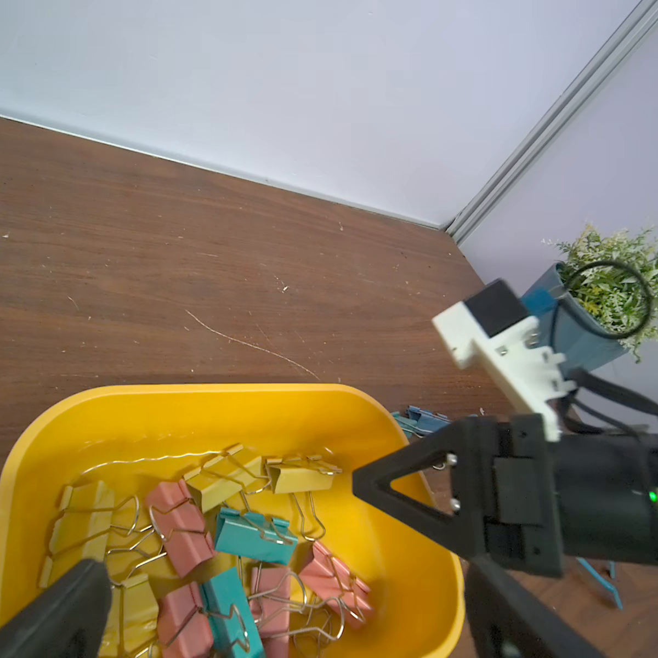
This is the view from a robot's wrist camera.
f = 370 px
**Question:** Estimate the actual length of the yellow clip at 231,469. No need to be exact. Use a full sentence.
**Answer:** At full length, the yellow clip at 231,469 measures close to 6 cm.

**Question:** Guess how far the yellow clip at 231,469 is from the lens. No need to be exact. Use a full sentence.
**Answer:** From where the picture was taken, the yellow clip at 231,469 is about 26 cm away.

